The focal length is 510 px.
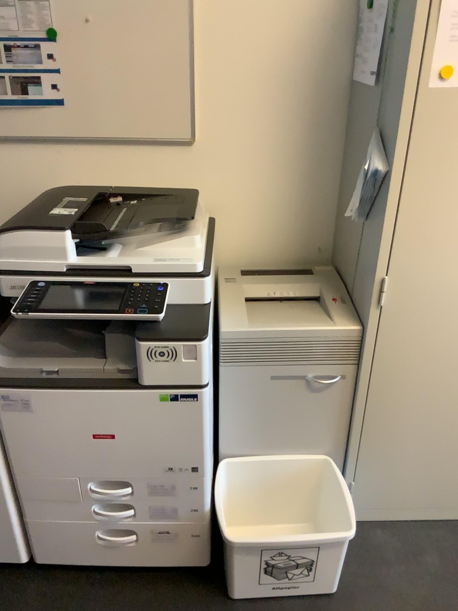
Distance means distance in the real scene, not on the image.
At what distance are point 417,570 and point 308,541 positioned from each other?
0.48 meters

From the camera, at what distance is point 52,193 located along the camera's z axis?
1.59 meters

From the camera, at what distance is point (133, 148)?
173 centimetres

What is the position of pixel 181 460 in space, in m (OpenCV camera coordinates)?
(-0.14, 0.47, 1.46)

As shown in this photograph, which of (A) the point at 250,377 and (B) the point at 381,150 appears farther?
(A) the point at 250,377

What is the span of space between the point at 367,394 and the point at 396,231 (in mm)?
543

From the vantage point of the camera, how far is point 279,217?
6.13 ft

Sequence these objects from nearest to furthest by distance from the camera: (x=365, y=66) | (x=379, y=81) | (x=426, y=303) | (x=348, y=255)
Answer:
(x=379, y=81) → (x=426, y=303) → (x=365, y=66) → (x=348, y=255)

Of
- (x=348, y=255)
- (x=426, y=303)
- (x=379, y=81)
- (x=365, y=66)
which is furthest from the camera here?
(x=348, y=255)

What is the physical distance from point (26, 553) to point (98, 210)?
3.75 ft

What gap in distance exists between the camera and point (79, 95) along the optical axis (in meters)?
1.64

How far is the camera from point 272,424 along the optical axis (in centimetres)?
169

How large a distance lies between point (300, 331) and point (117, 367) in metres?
0.55

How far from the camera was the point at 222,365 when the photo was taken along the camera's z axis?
61.8 inches

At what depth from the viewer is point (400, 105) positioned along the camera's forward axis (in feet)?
4.13

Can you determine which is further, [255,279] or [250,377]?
[255,279]

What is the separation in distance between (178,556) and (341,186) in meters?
1.36

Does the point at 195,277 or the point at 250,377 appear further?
the point at 250,377

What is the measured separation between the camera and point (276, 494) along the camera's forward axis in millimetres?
1801

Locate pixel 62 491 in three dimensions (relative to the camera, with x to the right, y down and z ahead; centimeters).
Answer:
(-50, 58, 152)

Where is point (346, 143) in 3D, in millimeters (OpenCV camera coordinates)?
(403, -532, 1728)

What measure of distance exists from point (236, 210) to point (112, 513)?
43.3 inches

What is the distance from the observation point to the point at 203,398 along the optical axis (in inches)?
53.9
